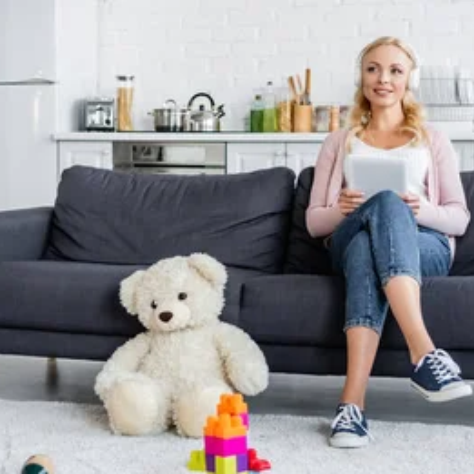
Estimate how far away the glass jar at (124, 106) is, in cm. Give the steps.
Endpoints: (125, 75), (124, 131)
Physical span ≈ 30.3 cm
Apparent span = √((125 − 124)² + (131 − 75)²) = 56 px
Focal length ≈ 1220 px
Distance = focal length × physical span ÷ apparent span = 1220 × 30.3 ÷ 56 = 660.1 cm
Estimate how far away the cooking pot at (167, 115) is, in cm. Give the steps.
Endpoints: (151, 114), (187, 114)
Physical span ≈ 18.6 cm
Apparent span = 187 − 151 = 36 px
Distance = focal length × physical span ÷ apparent span = 1220 × 18.6 ÷ 36 = 630.3 cm
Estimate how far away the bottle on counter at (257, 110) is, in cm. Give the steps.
Endpoints: (257, 93), (256, 132)
Physical span ≈ 20.5 cm
Apparent span = √((257 − 256)² + (132 − 93)²) = 39 px
Distance = focal length × physical span ÷ apparent span = 1220 × 20.5 ÷ 39 = 641.3 cm
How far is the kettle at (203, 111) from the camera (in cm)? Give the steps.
Endpoints: (204, 91), (204, 132)
Physical span ≈ 21.1 cm
Apparent span = 132 − 91 = 41 px
Distance = focal length × physical span ÷ apparent span = 1220 × 21.1 ÷ 41 = 627.9 cm
